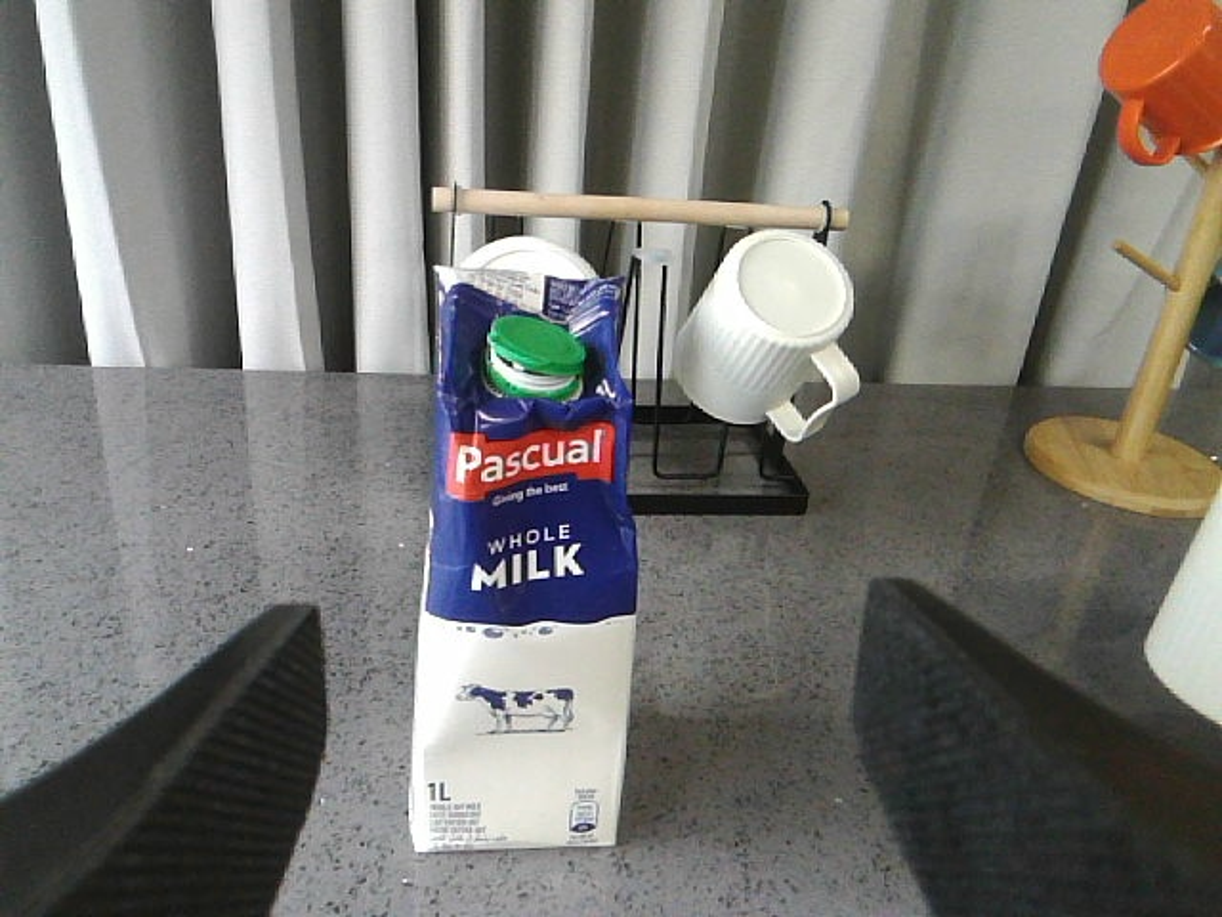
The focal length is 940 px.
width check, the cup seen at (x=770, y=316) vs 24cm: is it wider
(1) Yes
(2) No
2
